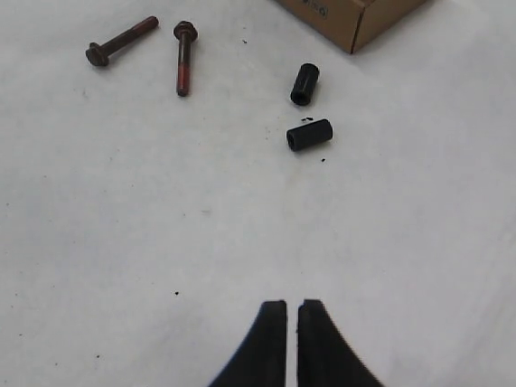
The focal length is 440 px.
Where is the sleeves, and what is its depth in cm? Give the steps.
Position in the image: (304, 83)
Opposite edges: (298, 105), (312, 63)
Size in pixels = √((312 − 298)² + (105 − 63)²) = 44 px
Actual size ≈ 3.9 cm
Distance = focal length × actual size ÷ size in pixels = 440 × 3.9 ÷ 44 = 39.0 cm
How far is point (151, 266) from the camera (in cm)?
29.9
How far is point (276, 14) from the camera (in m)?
0.432
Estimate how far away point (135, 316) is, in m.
0.282
